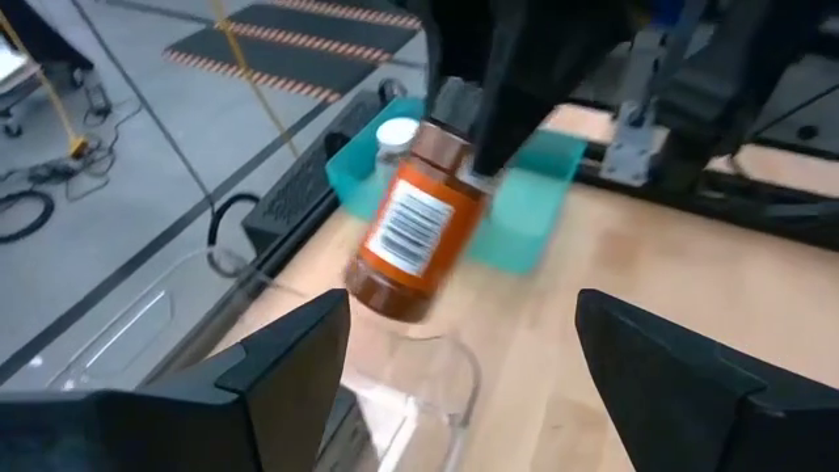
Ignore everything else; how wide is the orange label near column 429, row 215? Just about 3.8cm.
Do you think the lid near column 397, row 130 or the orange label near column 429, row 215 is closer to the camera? The orange label is nearer the lens.
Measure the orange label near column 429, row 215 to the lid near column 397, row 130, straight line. About 29.3cm.
